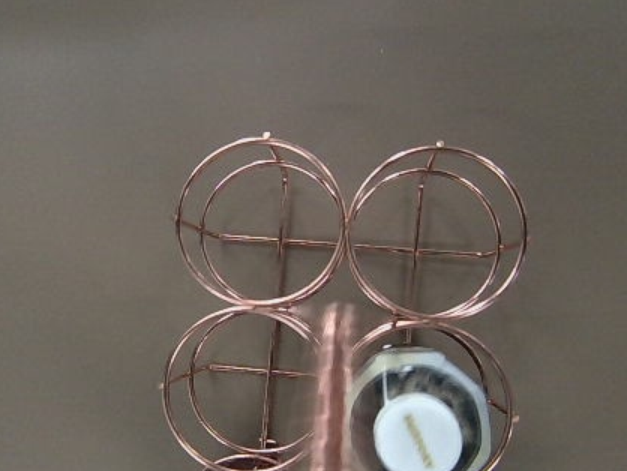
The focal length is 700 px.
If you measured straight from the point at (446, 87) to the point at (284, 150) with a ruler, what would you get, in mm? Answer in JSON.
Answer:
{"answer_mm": 113}
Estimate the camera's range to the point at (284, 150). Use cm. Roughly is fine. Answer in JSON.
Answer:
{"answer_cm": 47}
